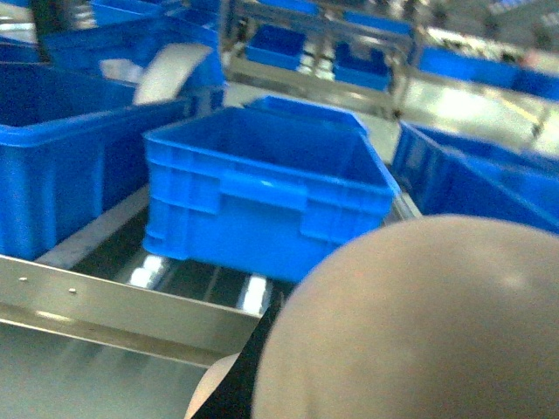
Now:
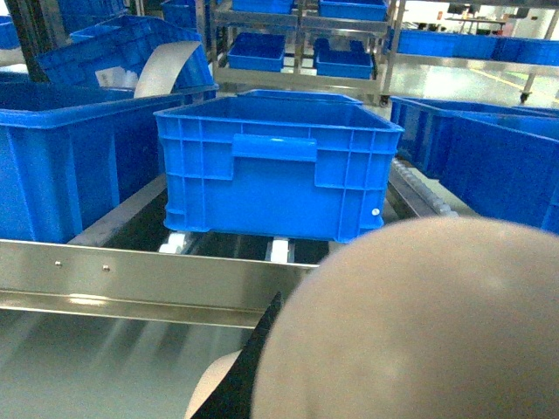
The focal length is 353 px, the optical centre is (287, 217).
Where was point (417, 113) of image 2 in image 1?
[423, 147]
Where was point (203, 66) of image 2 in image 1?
[215, 65]
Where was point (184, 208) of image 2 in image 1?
[165, 233]
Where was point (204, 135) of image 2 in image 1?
[194, 165]
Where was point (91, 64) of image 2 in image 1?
[98, 52]
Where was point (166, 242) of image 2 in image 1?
[141, 265]
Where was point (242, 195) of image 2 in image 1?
[225, 229]
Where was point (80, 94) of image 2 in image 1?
[82, 83]
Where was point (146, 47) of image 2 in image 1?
[155, 43]
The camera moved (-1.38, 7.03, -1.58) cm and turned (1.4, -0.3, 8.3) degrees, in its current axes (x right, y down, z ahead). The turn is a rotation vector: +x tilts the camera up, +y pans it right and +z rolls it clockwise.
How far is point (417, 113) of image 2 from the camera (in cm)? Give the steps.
Same point in image 1: (423, 147)
Lens distortion: small
With the camera's turn undone = (423, 147) rotated by (-1.4, 0.3, -8.3) degrees = (414, 137)
Parallax in y = 137 − 113 = 24 px
Pixels from centre = 137 − 217 = -80 px
Depth = (focal length × move down − pixels from centre × move ahead) ÷ parallax = (353 × 7.03 − (-80) × (-1.58)) ÷ 24 = (2481.59 − 126.4) ÷ 24 = 2355.19 ÷ 24 = 98.1 cm
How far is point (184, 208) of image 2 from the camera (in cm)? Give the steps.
Same point in image 1: (165, 233)
Lens distortion: small
With the camera's turn undone = (165, 233) rotated by (-1.4, 0.3, -8.3) degrees = (171, 259)
Parallax in y = 259 − 208 = 51 px
Pixels from centre = 259 − 217 = 42 px
Depth = (focal length × move down − pixels from centre × move ahead) ÷ parallax = (353 × 7.03 − 42 × (-1.58)) ÷ 51 = (2481.59 − (-66.36)) ÷ 51 = 2547.95 ÷ 51 = 50.0 cm
